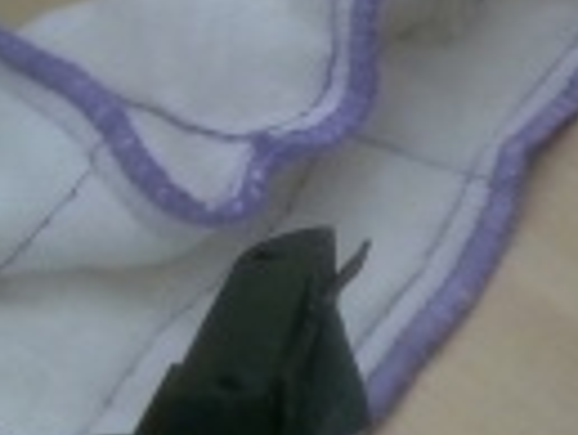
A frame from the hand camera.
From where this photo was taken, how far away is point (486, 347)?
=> 176 mm
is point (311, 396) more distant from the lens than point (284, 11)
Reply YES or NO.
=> NO
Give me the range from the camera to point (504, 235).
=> 188 mm
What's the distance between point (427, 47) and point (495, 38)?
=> 19 mm
